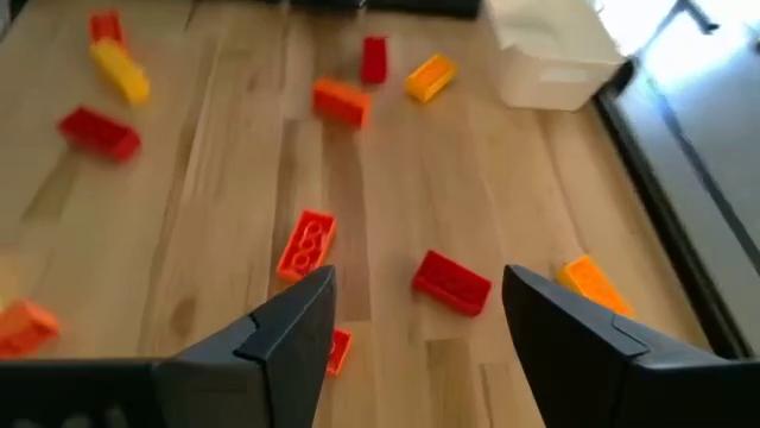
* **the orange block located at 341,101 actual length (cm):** 7
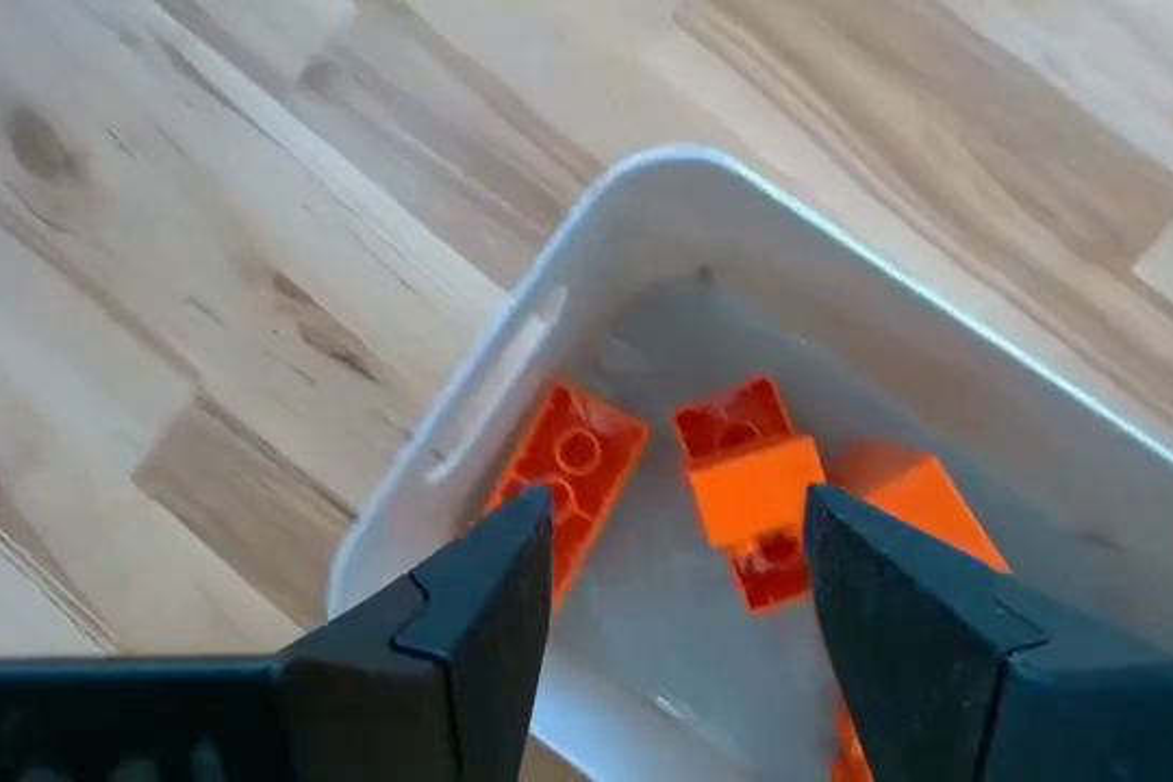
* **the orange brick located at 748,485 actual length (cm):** 3
